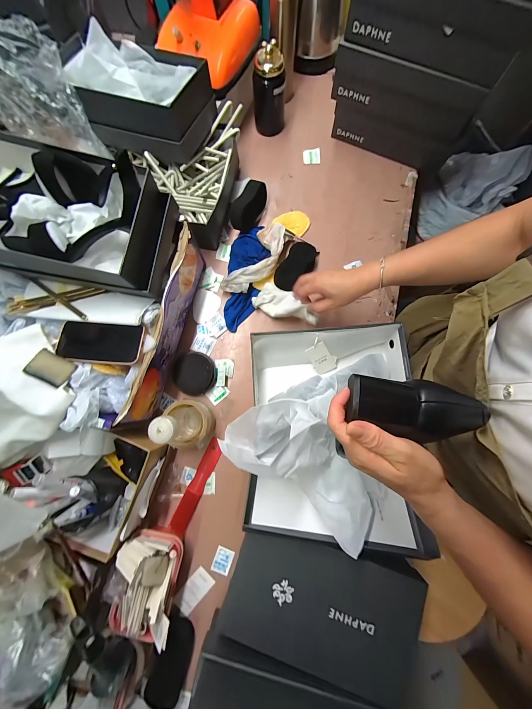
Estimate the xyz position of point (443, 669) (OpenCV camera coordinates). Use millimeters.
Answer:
(687, 1219, 974)

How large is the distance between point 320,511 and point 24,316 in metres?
0.61

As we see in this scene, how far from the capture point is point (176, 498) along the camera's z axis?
0.53 m

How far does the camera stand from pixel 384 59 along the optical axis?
493 mm

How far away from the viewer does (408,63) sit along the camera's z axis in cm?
47.7

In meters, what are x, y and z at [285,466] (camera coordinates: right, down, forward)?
(0.028, 0.157, 0.354)

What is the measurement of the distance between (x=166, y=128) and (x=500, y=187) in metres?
0.84

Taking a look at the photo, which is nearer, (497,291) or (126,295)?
(497,291)

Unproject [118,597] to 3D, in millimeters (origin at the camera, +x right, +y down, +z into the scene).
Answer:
(-250, 409, 425)

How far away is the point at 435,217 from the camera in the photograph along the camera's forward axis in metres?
0.77

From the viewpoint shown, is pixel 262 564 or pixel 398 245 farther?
pixel 398 245

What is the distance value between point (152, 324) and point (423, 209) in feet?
2.89

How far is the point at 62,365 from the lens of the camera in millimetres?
413

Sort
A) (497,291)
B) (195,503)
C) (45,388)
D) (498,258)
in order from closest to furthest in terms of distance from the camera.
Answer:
(497,291) → (498,258) → (45,388) → (195,503)

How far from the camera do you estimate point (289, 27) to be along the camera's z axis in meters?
0.60

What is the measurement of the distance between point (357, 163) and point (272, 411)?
0.69m

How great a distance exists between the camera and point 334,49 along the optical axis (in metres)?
0.69

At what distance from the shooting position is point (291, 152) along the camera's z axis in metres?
0.70

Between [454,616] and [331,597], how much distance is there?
1.135 ft

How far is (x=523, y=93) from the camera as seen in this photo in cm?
64.6

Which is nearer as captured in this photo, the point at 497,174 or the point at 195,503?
the point at 195,503

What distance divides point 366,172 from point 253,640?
1015mm

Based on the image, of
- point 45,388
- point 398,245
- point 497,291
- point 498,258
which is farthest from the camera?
point 398,245
